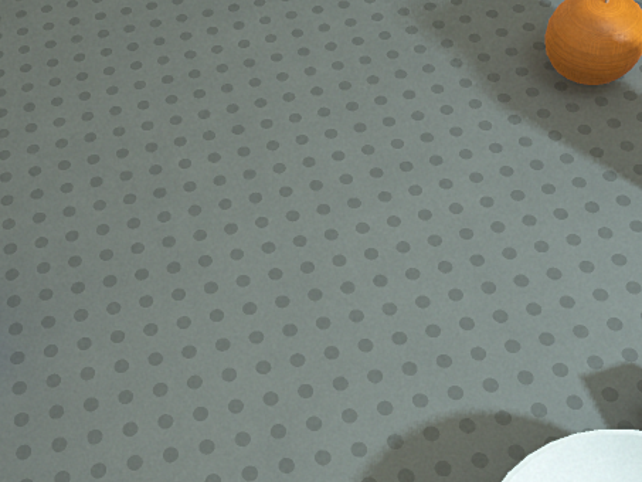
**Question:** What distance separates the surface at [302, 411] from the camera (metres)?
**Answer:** The distance between the camera and the surface at [302, 411] comes out to 0.568 m.

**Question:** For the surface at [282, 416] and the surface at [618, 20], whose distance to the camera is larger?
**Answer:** Depth comparison of the surface at [282, 416] and the surface at [618, 20]: the farther is the surface at [618, 20].

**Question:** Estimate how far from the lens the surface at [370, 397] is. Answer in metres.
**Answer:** Judging by eye, the surface at [370, 397] is 0.573 m from the camera.

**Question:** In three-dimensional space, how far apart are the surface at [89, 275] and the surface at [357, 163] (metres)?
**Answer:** The actual distance between the surface at [89, 275] and the surface at [357, 163] is close to 0.212 m.

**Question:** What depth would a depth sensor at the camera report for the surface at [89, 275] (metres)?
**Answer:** The surface at [89, 275] appears at a camera distance of 0.626 m.

